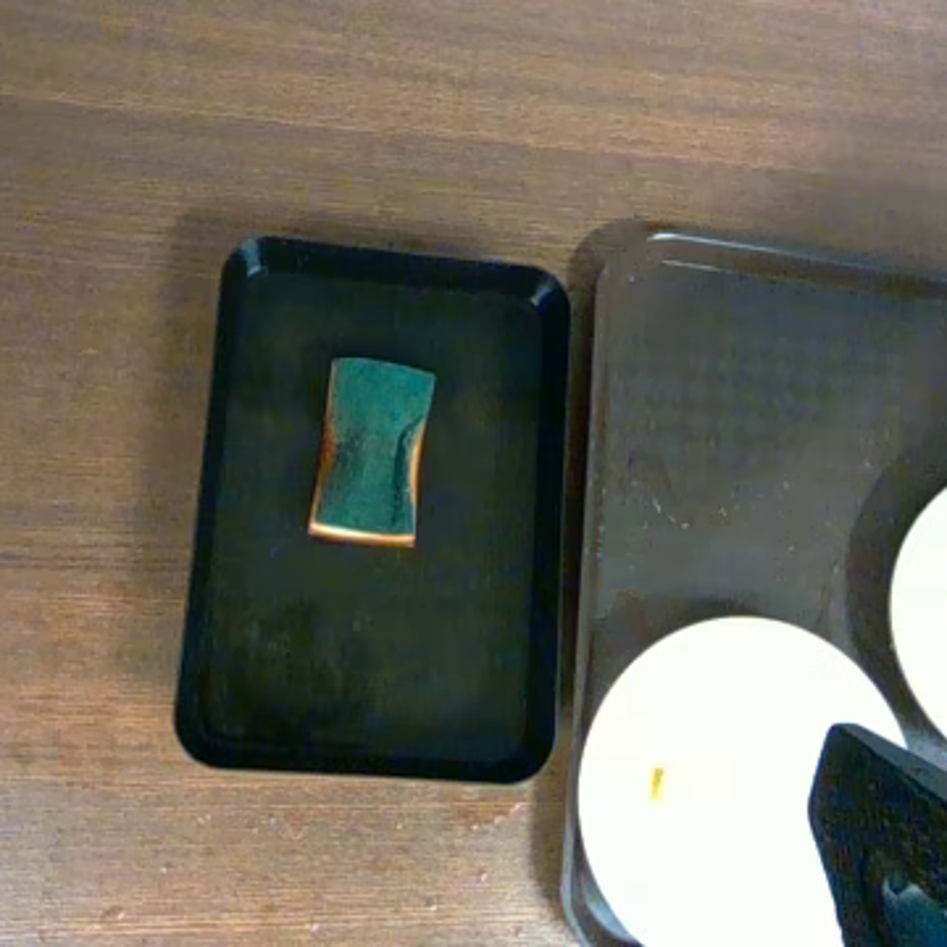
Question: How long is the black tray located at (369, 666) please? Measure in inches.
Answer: 11.1 inches.

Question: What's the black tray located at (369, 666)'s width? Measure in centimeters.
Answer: 19.9 centimeters.

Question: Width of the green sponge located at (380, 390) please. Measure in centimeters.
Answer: 5.2 centimeters.

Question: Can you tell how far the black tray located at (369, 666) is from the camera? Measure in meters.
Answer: 0.459 meters.

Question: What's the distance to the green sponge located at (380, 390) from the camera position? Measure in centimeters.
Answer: 45.4 centimeters.

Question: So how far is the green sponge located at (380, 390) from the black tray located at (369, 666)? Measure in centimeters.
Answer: 14.8 centimeters.

